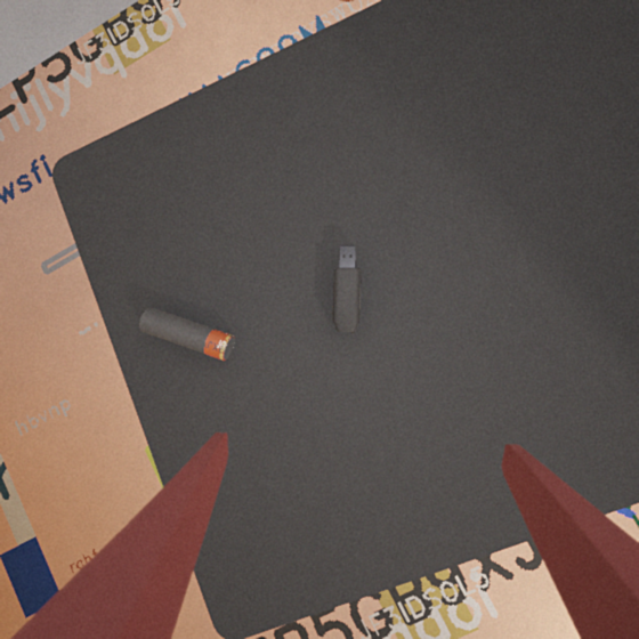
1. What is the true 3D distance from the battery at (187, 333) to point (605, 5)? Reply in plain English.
Measured in 3D, the distance from the battery at (187, 333) to point (605, 5) is 27.6 centimeters.
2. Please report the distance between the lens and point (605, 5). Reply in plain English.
Along the camera's viewing axis, point (605, 5) is 22.0 centimeters out.
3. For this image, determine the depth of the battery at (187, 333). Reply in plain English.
The camera sees the battery at (187, 333) at a depth of 22.6 centimeters.
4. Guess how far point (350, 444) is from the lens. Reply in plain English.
Point (350, 444) lies at roughly 22.7 centimeters from the camera.
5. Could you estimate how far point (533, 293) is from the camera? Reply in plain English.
From where the picture was taken, point (533, 293) is about 21.9 centimeters away.
